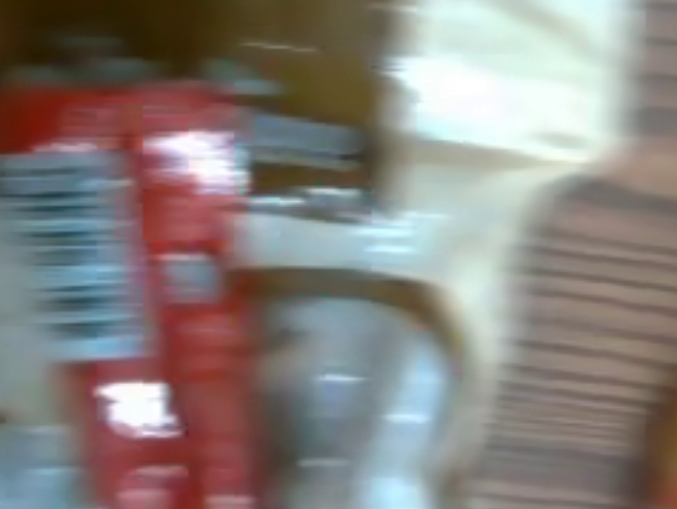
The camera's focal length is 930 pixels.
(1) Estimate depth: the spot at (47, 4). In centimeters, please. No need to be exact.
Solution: 15
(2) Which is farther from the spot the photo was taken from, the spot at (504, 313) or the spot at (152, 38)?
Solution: spot at (504, 313)
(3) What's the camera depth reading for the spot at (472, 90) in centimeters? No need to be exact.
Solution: 16
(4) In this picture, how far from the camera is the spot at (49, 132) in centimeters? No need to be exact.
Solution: 14
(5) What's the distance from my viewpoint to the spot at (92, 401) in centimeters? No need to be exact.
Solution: 15
